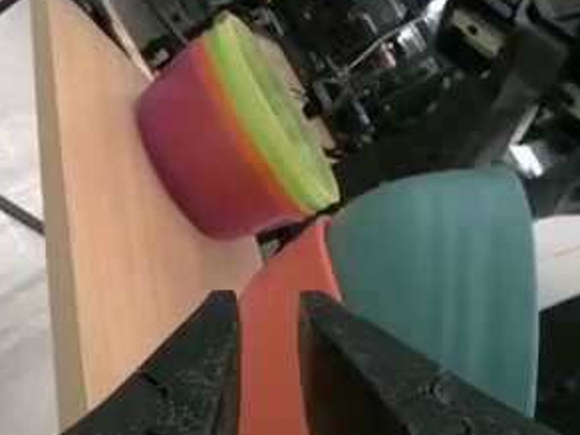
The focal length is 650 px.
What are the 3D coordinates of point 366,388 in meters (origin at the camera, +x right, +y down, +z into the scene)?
(0.008, 0.019, 0.074)

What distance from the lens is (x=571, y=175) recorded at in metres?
0.277

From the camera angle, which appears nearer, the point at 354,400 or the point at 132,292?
the point at 354,400

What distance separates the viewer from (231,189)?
319 mm

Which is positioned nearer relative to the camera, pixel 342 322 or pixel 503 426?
pixel 503 426

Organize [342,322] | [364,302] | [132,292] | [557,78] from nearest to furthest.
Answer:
[342,322] → [364,302] → [132,292] → [557,78]

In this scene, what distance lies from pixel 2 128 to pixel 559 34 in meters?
0.391

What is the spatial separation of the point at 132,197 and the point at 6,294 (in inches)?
6.61

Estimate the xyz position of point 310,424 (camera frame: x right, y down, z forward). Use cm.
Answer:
(0.3, 3.1, 9.7)

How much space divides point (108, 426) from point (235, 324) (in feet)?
0.104

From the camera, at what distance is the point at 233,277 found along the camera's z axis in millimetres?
353

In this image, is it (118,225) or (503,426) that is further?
(118,225)

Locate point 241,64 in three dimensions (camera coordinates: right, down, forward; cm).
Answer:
(-2.5, -7.6, 32.0)

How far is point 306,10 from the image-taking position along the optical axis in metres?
3.921

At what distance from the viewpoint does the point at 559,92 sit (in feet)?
1.033

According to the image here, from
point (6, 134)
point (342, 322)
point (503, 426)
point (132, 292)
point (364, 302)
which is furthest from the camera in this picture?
point (6, 134)

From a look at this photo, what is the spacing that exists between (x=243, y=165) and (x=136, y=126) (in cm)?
6.7

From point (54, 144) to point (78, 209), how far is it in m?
0.034

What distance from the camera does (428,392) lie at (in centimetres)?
7.3

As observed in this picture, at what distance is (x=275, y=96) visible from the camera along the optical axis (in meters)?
0.383

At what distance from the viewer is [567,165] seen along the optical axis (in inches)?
11.01

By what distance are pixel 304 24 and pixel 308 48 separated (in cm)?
14.5

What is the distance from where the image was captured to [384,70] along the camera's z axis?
3776mm
